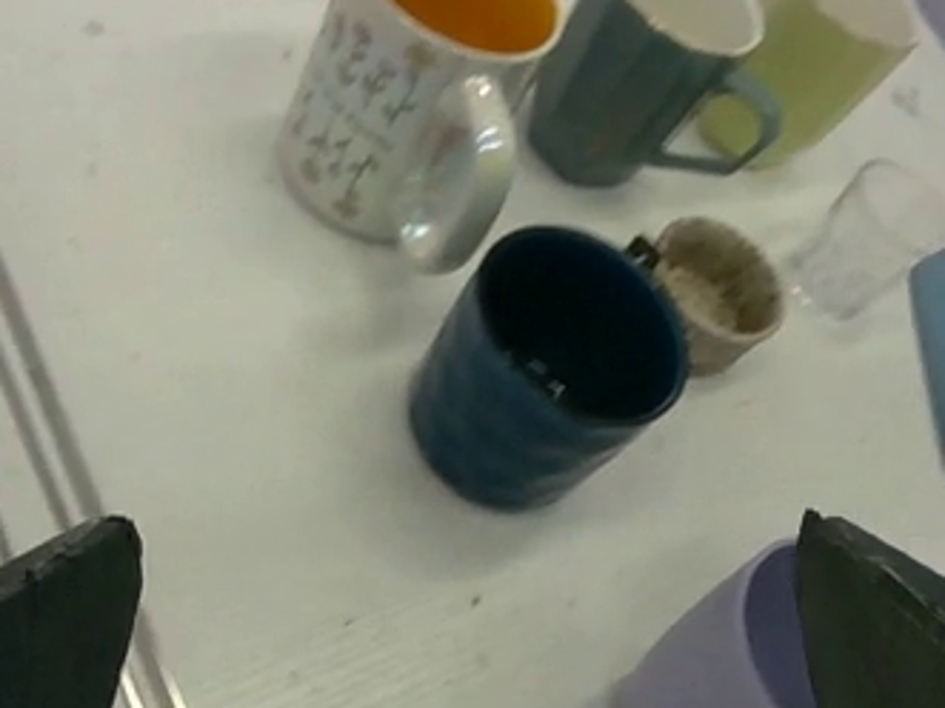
**Suppose the photo fades out column by column, beginning on the right. Is the lavender cup @ [715, 683] gone before the middle of the picture?**
yes

**During a right-to-left gripper sweep in the camera's view, is the lavender cup @ [715, 683] reached after or before the gripper's present spot?**
before

